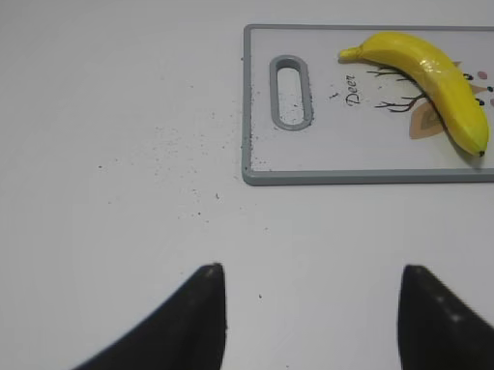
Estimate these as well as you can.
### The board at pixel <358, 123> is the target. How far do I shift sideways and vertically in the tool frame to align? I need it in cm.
Right: 4.8 centimetres and down: 4.1 centimetres.

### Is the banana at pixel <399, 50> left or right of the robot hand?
Right.

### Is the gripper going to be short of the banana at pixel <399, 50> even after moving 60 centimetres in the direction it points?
Nope.

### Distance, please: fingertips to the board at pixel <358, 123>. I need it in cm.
35.1 centimetres.

